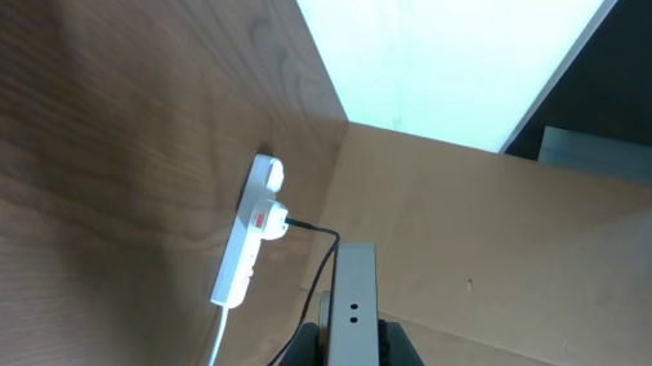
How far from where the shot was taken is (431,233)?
89.7 cm

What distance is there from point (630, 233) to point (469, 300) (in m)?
0.35

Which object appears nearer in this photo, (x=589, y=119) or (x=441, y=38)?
(x=441, y=38)

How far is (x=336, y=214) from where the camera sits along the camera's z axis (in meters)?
0.96

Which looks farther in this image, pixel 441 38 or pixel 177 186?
pixel 441 38

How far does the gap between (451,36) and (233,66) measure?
28.5cm

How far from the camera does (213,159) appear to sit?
1.552ft

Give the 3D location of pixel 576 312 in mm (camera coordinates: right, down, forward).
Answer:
(502, 259, 793)

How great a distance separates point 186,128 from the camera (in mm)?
412

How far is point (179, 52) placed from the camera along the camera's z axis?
1.231 ft

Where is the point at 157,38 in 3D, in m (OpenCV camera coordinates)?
(-0.133, -0.115, 0.345)

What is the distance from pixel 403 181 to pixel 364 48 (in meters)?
0.37

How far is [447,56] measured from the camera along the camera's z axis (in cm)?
59.9

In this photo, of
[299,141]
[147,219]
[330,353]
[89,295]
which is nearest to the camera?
[330,353]

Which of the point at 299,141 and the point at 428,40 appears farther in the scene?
the point at 299,141

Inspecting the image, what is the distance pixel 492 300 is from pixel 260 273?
483mm

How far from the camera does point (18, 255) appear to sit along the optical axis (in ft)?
0.90

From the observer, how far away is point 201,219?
1.573ft

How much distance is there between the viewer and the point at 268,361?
2.786 feet

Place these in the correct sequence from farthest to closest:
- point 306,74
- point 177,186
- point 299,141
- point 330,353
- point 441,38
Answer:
point 299,141, point 306,74, point 441,38, point 177,186, point 330,353

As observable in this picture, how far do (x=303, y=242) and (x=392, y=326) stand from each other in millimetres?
814

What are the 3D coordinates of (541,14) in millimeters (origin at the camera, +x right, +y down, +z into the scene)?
(238, -186, 450)

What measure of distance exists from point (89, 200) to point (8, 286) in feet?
0.24
